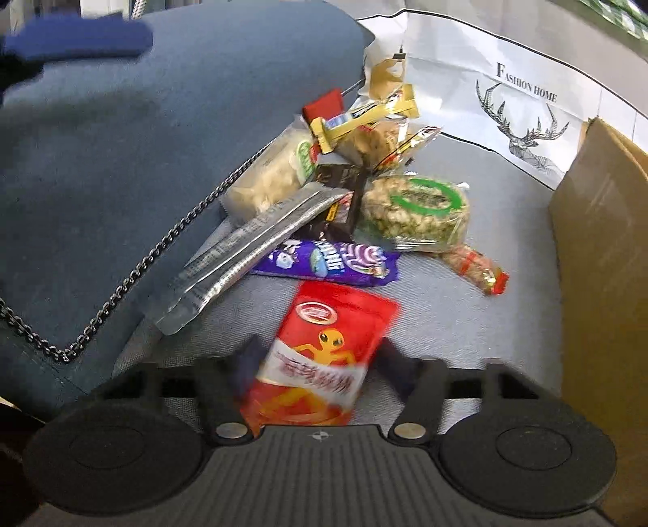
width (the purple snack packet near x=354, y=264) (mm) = 25
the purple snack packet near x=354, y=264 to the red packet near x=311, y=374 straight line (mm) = 78
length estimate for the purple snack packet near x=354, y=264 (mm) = 81
